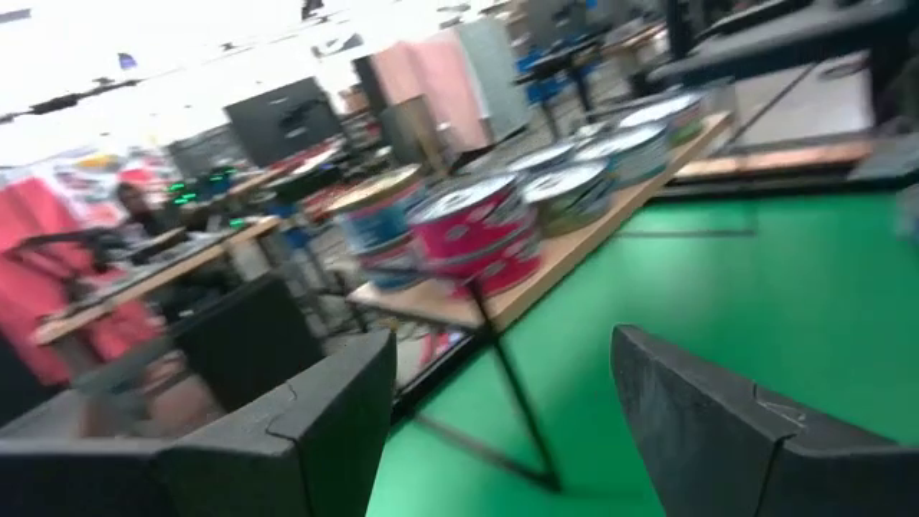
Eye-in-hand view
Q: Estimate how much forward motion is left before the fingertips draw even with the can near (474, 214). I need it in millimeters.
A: 195 mm
